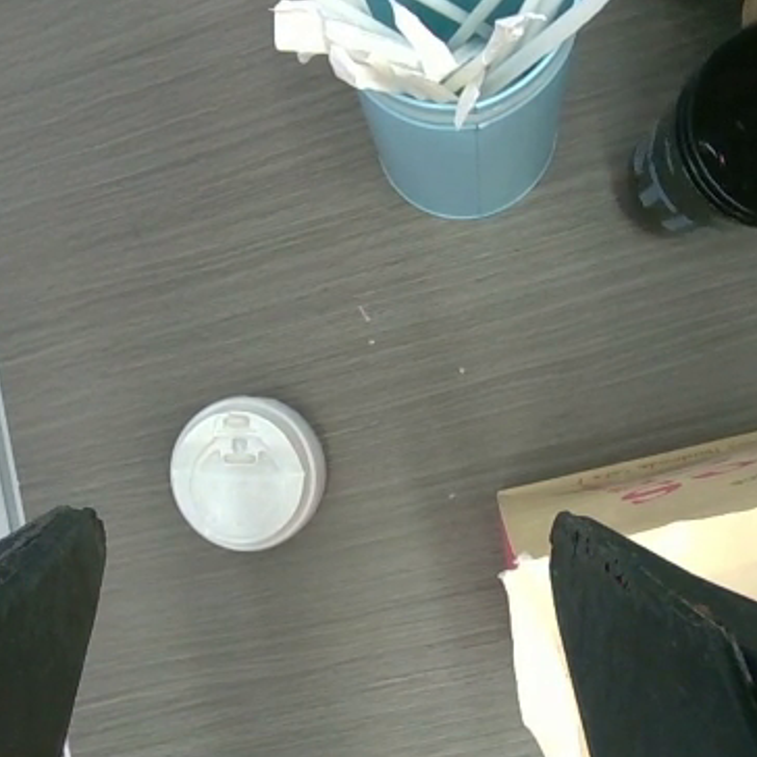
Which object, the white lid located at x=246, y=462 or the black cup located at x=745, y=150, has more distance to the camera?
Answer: The white lid.
